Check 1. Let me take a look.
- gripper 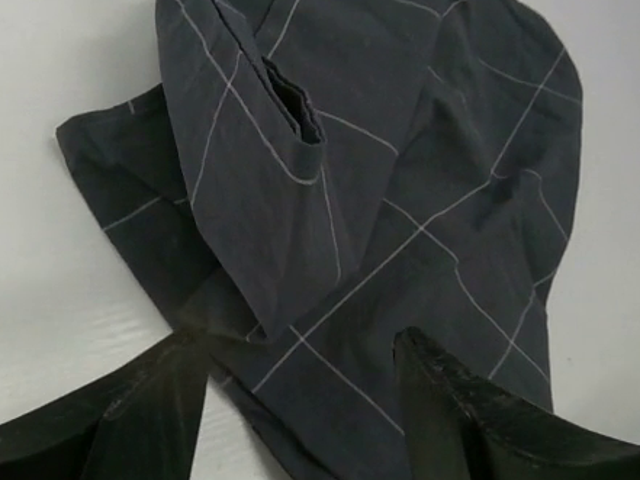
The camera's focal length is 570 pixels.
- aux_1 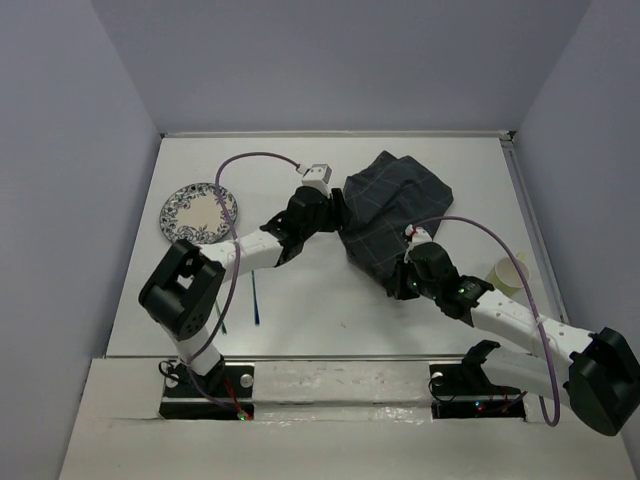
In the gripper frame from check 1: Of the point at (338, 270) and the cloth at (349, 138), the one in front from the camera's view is the point at (338, 270).
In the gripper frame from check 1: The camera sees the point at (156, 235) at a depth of 25.3 centimeters.
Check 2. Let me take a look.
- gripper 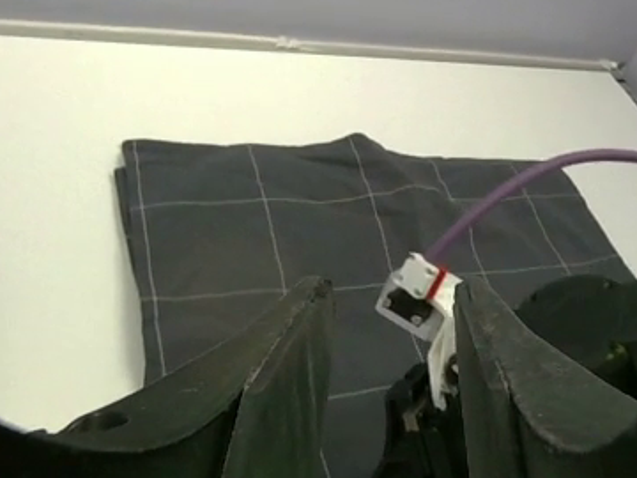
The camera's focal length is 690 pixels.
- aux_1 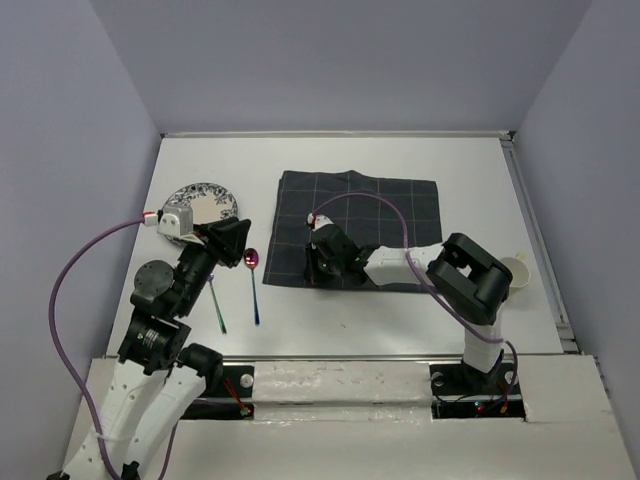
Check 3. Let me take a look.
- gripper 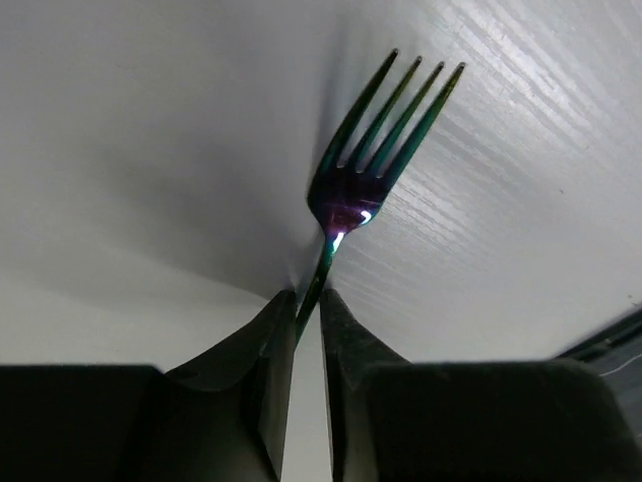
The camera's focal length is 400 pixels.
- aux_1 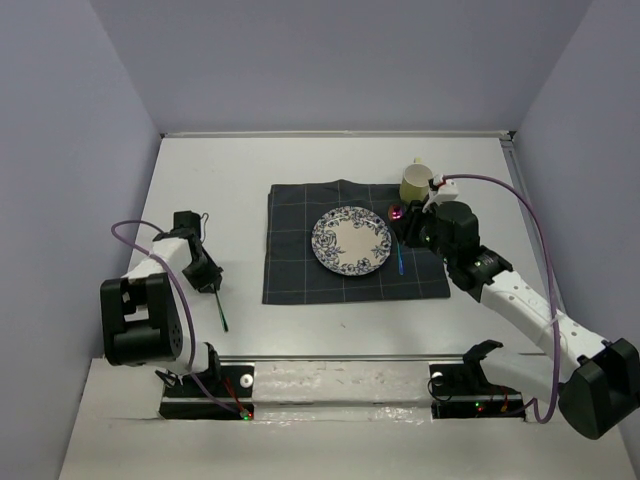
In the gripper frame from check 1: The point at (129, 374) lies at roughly 10.8 centimeters from the camera.
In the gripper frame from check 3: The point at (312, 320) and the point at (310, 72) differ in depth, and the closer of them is the point at (310, 72).
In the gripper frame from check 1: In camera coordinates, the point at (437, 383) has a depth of 10.2 centimeters.
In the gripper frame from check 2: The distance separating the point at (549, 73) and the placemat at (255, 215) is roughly 52.5 centimeters.
